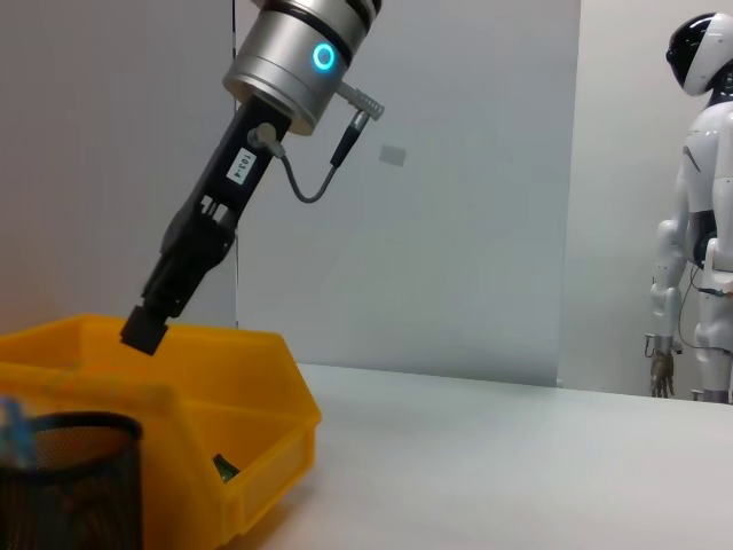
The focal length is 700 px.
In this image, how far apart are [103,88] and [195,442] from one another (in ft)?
1.182

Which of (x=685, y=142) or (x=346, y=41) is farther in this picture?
(x=685, y=142)

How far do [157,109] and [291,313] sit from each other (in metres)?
0.309

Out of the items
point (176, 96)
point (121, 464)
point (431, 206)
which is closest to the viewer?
point (121, 464)

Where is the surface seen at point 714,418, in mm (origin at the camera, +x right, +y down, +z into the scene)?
(360, 143, 714)

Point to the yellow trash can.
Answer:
(172,379)

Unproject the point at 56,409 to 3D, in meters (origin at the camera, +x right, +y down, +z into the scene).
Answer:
(-0.187, 0.082, 0.437)

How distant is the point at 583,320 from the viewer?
251.1 centimetres

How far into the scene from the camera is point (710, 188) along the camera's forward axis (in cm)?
183.0

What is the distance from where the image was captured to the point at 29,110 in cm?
53.1

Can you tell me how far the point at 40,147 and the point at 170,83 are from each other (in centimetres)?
20.7

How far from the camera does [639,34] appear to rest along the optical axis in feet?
7.626

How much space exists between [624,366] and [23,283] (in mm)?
2303

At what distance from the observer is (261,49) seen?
1.249ft

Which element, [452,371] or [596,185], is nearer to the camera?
[452,371]

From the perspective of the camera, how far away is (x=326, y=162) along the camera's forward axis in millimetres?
850

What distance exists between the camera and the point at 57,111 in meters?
0.561

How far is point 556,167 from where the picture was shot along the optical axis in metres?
0.793
